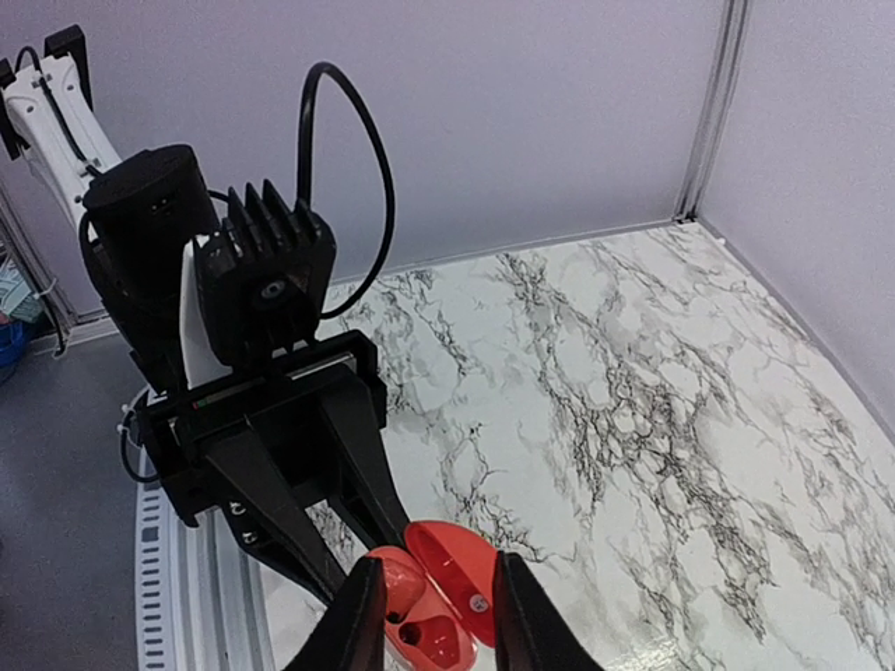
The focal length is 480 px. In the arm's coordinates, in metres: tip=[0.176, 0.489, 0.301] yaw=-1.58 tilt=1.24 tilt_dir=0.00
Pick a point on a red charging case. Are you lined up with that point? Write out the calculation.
Red charging case: at (439, 601)
Where the gripper would land if it went straight down: (443, 618)
Error right in the image ≈ -0.001 m
Error up in the image ≈ 0.005 m
Image right, in the arm's axes = (cos(yaw), sin(yaw)) = (cos(-1.58), sin(-1.58)) = (-0.009, -1.000)
Image up, in the arm's axes = (-sin(yaw), cos(yaw)) = (1.000, -0.009)
Move = error right · image right + error up · image up = -0.001 · (-0.009, -1.000) + 0.005 · (1.000, -0.009) = (0.005, 0.001) m
Target = tip + move = (0.176, 0.489) + (0.005, 0.001) = (0.181, 0.490) m
Length of the move = √(0.005² + 0.001²) = 0.005 m
Lined up (within 0.02 m)? 0.005 < 0.02, so yes
